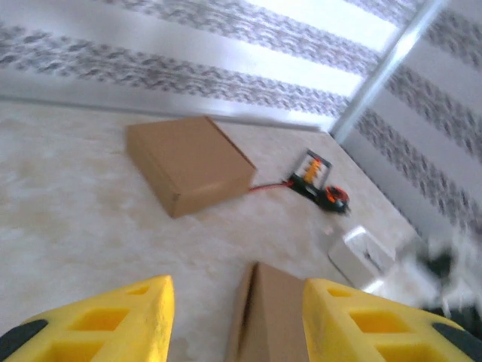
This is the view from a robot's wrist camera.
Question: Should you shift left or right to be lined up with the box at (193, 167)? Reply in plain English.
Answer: With respect to the fingers, the box at (193, 167) is located on the left.

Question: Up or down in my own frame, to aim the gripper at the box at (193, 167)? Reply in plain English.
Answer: For pointing at the box at (193, 167), the required vertical shift in the tool frame is down.

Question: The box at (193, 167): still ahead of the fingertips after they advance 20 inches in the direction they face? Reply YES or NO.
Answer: NO

